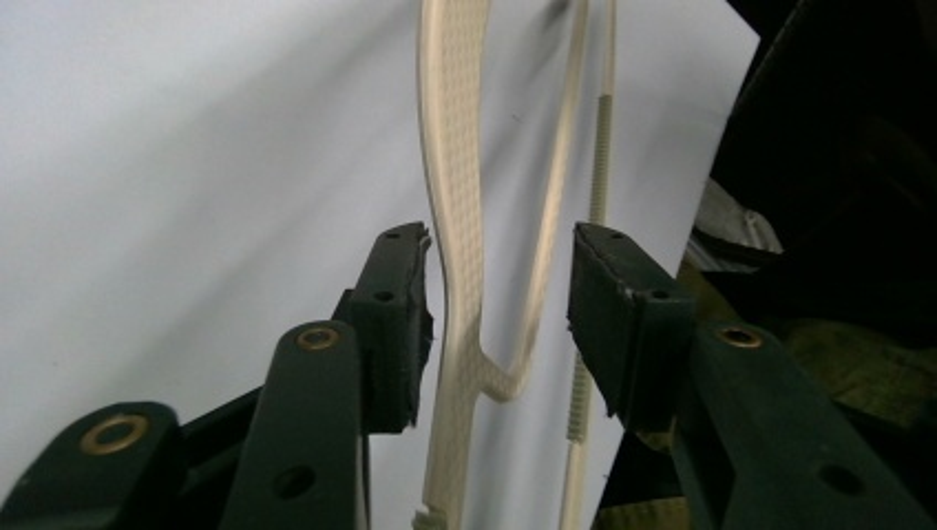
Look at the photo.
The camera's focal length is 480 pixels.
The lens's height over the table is 16.4 cm.
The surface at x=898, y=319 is 3.6 cm above the table.
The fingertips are 7.3 cm off the table.
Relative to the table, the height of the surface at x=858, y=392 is 2.4 cm.
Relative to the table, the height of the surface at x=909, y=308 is 4.1 cm.
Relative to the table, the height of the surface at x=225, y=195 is 0.0 cm.
